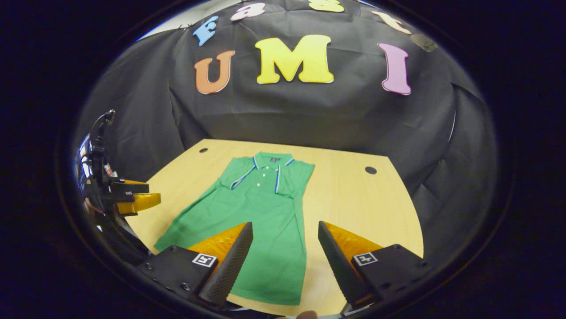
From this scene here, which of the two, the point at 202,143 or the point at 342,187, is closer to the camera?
the point at 342,187

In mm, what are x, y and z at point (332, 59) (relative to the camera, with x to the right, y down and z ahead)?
(205, -496, 418)

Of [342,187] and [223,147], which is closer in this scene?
[342,187]

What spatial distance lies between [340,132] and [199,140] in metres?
0.914

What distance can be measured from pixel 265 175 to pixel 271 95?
42.0cm

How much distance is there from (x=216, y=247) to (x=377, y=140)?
72.9 cm

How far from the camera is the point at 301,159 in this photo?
60.7 centimetres

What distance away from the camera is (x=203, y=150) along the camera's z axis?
731 mm

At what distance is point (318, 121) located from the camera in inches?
24.06

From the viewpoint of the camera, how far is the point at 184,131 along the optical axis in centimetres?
84.6

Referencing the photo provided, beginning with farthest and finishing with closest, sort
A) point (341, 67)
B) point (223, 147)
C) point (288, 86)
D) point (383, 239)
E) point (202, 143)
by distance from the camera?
point (202, 143), point (223, 147), point (288, 86), point (341, 67), point (383, 239)

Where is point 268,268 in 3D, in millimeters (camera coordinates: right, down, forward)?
(-32, 247, 215)

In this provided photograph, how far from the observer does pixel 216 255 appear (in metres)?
0.073

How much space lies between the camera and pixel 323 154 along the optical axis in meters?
0.641

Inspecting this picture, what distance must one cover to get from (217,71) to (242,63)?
0.546ft

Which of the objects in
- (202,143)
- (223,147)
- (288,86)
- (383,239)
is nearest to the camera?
(383,239)

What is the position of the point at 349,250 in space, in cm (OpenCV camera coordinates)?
(4.9, 7.5, 7.9)

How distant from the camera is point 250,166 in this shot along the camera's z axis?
56.1 centimetres

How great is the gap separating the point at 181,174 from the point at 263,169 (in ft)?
1.267

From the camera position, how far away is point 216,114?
0.730 metres

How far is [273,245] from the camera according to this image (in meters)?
0.271

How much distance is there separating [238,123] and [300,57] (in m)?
0.507

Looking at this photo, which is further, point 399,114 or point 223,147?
point 223,147
